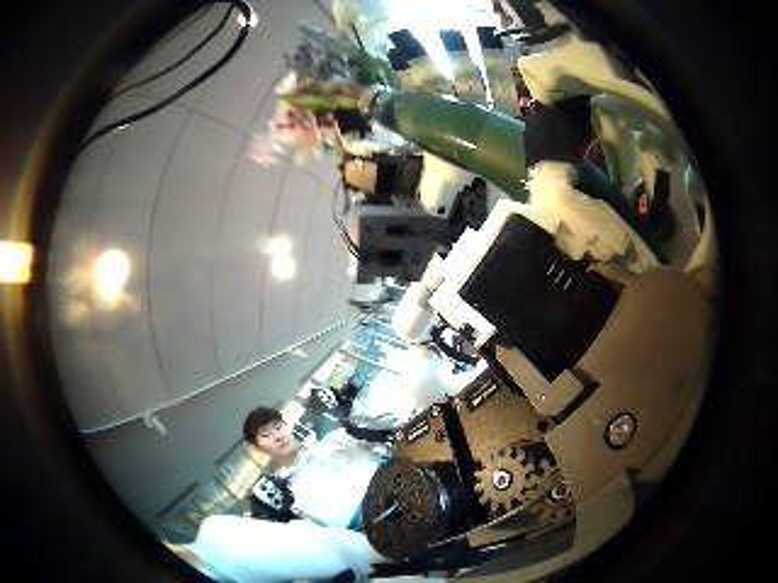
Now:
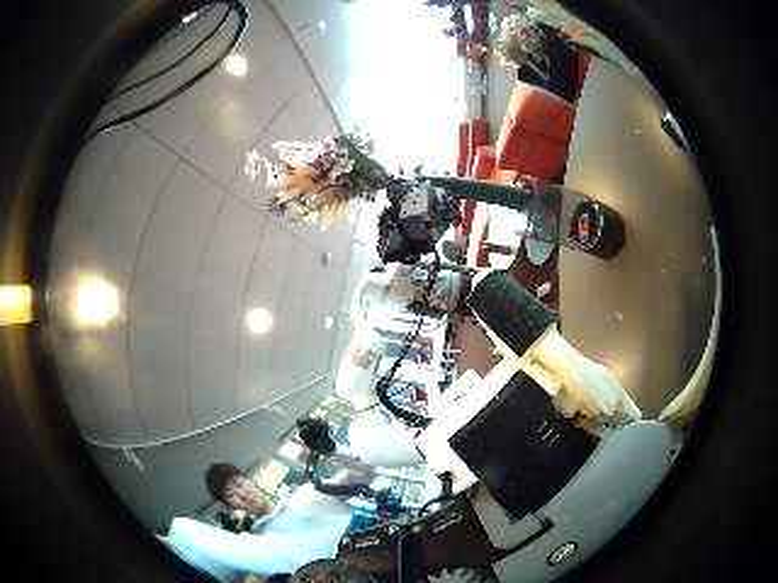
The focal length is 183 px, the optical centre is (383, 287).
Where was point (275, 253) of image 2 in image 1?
[299, 196]
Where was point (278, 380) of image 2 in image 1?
[302, 323]
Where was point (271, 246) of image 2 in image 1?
[294, 188]
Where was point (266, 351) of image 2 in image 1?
[291, 294]
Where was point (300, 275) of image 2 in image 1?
[324, 218]
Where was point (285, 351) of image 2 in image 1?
[309, 294]
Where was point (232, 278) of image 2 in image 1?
[255, 222]
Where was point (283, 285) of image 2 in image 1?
[307, 228]
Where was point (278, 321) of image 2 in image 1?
[302, 265]
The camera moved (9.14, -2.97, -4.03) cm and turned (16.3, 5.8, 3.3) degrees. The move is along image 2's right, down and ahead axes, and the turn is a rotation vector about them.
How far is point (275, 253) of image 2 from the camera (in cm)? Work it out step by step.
Match in image 1: (299, 196)
Lens distortion: too large to triangulate
Depth by eye ~ 186.4 cm
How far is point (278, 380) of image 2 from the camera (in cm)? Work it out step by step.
Match in image 1: (302, 323)
Lens distortion: too large to triangulate
Depth by eye ~ 195.7 cm
